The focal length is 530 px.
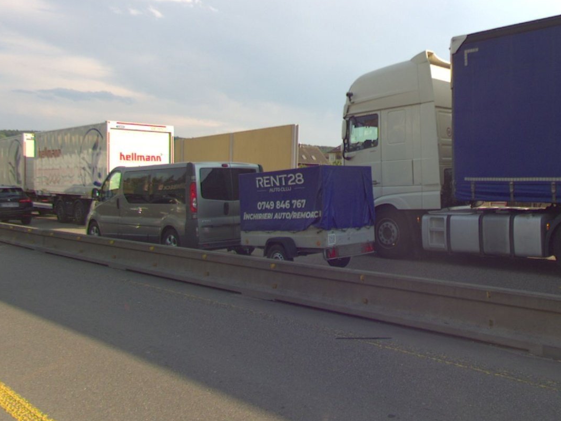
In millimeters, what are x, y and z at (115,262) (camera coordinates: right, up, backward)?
(-2953, -893, -10112)

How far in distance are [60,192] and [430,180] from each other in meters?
17.4

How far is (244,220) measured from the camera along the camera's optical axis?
389 inches

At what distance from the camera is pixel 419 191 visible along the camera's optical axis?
9585 mm

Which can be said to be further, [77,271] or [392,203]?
[77,271]

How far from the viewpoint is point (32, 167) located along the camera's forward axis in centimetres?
2606

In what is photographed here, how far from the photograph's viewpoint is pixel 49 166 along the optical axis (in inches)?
928

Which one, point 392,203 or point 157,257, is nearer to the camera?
point 392,203

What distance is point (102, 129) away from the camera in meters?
19.7

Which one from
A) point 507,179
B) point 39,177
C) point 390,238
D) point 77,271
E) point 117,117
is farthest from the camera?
point 39,177

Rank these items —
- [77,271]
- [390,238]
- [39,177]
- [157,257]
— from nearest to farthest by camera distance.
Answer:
1. [390,238]
2. [157,257]
3. [77,271]
4. [39,177]

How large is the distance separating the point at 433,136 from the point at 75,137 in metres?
16.2

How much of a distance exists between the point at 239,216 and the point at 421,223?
3316 mm

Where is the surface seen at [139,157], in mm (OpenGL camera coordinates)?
(-5062, 1922, -20063)

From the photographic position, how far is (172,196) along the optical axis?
34.2ft

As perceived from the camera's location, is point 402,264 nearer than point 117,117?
Yes

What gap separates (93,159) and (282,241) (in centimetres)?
1380

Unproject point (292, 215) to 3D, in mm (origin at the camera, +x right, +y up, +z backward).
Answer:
(203, -70, -8306)

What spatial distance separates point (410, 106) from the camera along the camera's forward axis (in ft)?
31.8

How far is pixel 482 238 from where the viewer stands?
8666mm

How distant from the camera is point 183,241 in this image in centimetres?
1002

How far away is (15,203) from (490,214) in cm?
1830

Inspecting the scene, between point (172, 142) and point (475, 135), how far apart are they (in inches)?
560
